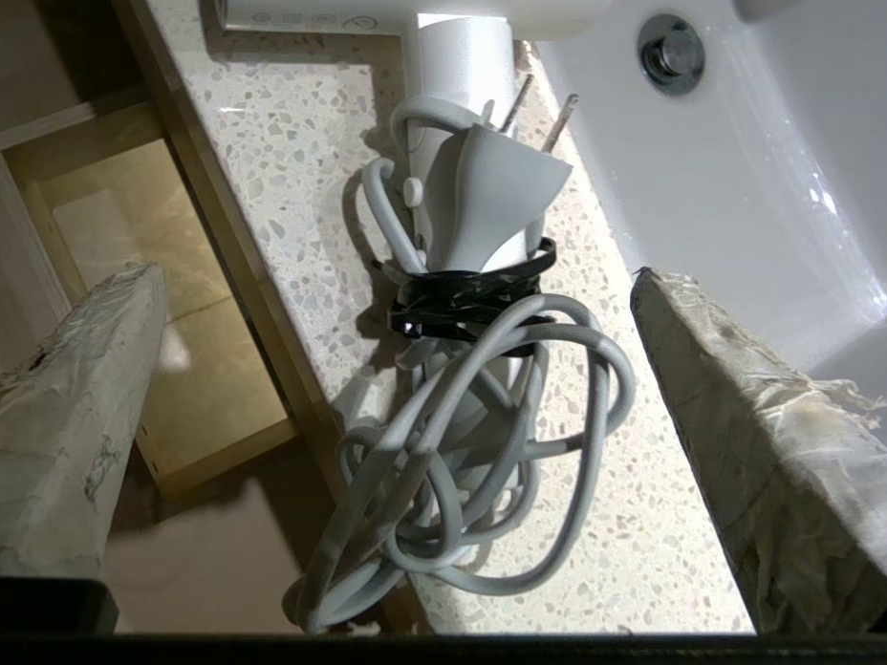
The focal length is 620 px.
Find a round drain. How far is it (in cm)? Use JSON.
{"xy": [670, 45], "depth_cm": 43.6}
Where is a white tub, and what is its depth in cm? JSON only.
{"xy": [776, 179], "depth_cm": 43.8}
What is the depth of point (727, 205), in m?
0.44
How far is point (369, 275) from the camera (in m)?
0.22
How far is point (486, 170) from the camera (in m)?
0.17
